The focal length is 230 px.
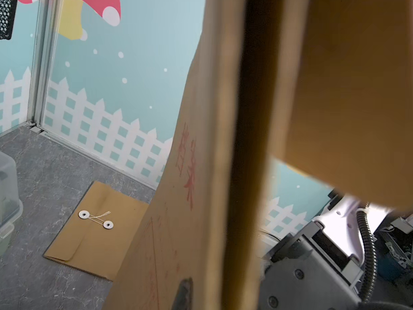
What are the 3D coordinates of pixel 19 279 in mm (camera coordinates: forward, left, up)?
(376, 338, -210)

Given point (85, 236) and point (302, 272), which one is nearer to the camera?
point (302, 272)

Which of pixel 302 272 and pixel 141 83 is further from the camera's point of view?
pixel 141 83

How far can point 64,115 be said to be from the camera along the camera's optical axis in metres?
0.728

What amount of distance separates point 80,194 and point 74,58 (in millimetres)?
376

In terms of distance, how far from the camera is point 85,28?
0.614 metres

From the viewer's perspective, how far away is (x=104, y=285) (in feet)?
1.456

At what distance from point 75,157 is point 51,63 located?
27.0cm

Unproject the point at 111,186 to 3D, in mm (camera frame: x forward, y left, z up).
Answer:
(657, 287, -87)

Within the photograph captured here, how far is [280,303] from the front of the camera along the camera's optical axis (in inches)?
5.76

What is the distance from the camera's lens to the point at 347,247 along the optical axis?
26.9cm

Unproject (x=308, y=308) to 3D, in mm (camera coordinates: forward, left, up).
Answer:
(150, -67, -96)

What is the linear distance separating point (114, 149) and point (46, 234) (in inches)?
14.15

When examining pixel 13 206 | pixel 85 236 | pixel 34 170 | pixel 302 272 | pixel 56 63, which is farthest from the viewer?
pixel 56 63

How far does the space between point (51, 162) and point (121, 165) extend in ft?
0.752

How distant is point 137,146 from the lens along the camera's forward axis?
76.1cm

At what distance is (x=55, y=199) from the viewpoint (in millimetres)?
530

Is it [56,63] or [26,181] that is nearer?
[26,181]

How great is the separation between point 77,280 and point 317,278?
1.485 ft

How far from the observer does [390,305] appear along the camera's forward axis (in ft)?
0.432

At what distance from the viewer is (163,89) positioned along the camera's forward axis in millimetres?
671

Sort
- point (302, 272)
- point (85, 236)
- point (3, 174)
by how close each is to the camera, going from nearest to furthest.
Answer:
point (302, 272)
point (3, 174)
point (85, 236)

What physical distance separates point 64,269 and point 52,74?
0.542 m
